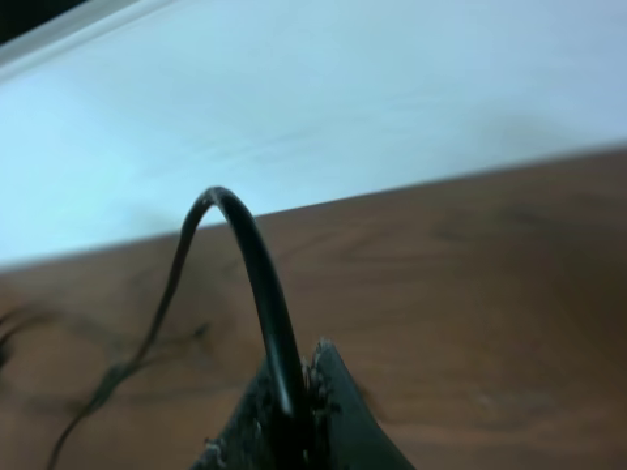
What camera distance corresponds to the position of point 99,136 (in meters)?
0.598

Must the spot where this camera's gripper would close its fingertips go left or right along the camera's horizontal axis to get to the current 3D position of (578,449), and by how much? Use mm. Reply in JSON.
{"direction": "right", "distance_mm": 239}

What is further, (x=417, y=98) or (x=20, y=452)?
(x=20, y=452)

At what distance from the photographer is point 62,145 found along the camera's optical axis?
2.025 ft

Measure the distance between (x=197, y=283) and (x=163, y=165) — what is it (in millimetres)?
197

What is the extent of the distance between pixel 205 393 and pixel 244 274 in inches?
7.20

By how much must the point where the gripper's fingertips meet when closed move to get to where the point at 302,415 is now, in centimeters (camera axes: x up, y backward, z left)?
(0.7, 3.0, -0.3)

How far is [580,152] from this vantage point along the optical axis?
56.0 cm

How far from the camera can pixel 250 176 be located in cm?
64.8

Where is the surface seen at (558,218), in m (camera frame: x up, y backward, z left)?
(0.020, -0.518, -0.293)

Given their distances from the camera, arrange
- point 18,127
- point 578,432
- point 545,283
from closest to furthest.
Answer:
point 578,432
point 545,283
point 18,127

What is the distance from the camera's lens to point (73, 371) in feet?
2.227

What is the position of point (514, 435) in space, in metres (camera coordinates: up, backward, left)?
(-0.190, -0.408, -0.190)

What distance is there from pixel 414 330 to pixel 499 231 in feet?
0.542

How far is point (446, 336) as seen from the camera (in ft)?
1.596

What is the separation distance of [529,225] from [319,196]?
29.6 cm

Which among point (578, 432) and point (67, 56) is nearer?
point (578, 432)

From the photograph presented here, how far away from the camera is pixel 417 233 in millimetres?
581

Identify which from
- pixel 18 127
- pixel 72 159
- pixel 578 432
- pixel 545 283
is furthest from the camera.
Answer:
pixel 72 159

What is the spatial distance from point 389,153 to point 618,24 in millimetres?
274

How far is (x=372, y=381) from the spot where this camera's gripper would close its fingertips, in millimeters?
420

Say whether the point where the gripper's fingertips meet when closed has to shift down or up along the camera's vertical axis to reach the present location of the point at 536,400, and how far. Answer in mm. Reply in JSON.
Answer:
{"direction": "down", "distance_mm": 125}

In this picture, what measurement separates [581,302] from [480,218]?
6.04 inches

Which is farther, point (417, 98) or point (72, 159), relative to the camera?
point (72, 159)

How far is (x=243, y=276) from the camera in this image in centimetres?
65.7

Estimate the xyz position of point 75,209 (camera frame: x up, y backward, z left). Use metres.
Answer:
(0.046, -0.745, 0.432)

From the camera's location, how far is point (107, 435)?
1.902 feet
